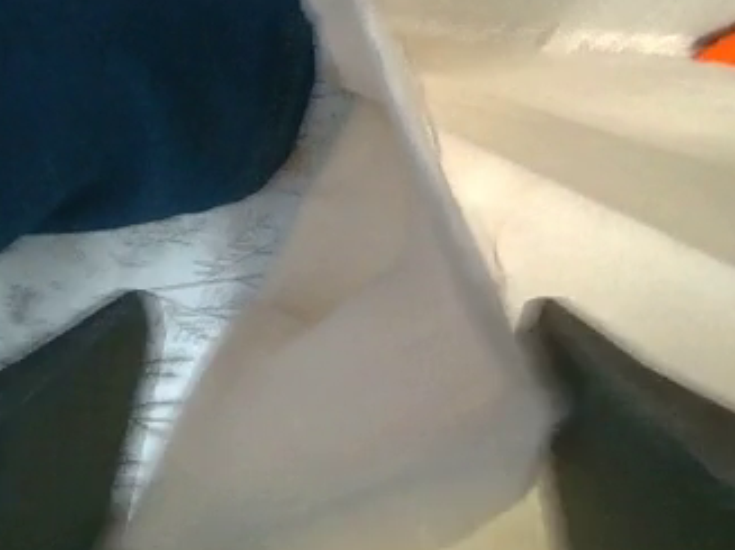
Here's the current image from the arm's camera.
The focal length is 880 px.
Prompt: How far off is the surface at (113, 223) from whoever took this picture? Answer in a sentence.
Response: The camera's distance to the surface at (113, 223) comes out to 35.3 cm.

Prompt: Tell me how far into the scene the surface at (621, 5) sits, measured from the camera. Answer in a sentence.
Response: Measured from the camera, the surface at (621, 5) is 12.7 cm away.

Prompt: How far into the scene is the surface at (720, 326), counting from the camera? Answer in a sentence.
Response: The surface at (720, 326) appears at a camera distance of 36.8 cm.

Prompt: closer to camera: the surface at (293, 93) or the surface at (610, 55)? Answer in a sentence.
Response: Comparing the surface at (293, 93) with the surface at (610, 55), the nearer to the camera is the surface at (610, 55).

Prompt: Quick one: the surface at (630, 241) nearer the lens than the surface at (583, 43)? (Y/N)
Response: N

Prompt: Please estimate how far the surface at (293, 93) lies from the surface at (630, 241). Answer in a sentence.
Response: The direct distance between the surface at (293, 93) and the surface at (630, 241) works out to 15.2 cm.

